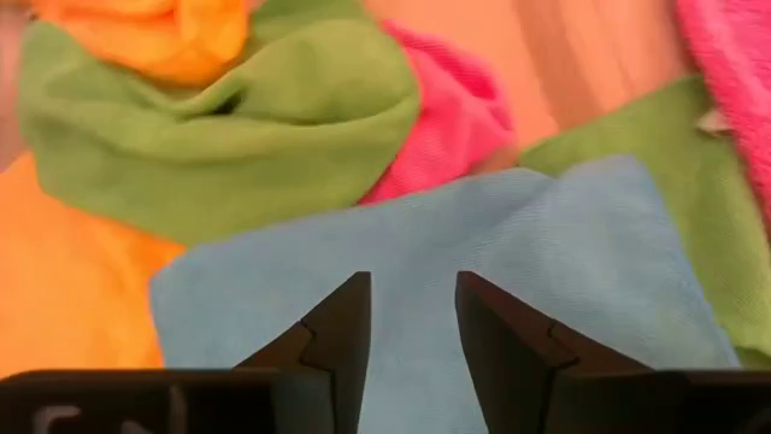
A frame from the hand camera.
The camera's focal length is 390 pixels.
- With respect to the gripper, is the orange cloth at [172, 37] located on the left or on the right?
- left
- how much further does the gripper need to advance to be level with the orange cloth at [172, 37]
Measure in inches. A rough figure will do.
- around 9 inches
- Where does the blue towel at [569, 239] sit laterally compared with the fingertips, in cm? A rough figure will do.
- 8 centimeters to the right
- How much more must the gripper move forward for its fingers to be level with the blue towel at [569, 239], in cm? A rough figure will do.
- around 8 centimeters
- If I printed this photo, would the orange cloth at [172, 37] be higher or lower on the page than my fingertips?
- higher
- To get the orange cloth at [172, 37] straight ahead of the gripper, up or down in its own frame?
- up
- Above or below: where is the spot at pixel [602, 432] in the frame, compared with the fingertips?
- below
